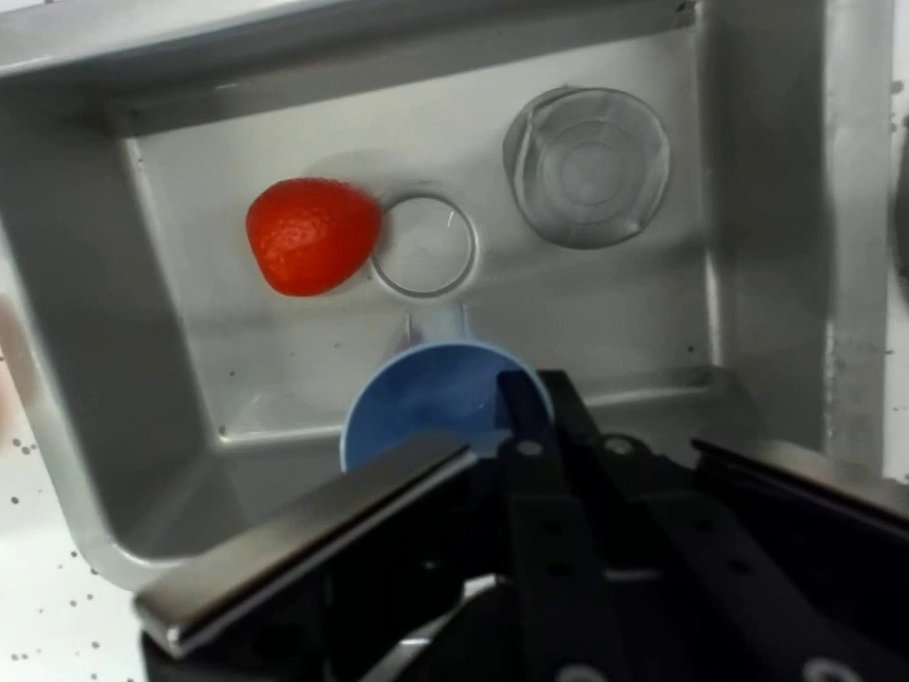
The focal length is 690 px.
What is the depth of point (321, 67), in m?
0.240
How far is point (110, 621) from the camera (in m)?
0.248
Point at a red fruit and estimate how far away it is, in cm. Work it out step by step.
Location: (313, 221)
Edges: (248, 237), (377, 237)
Size in the image = 377 - 248 = 129 px
Physical size: about 4.4 cm
Distance = focal length * physical size / size in the image = 690 * 4.4 / 129 = 23.5 cm
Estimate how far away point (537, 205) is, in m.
0.187
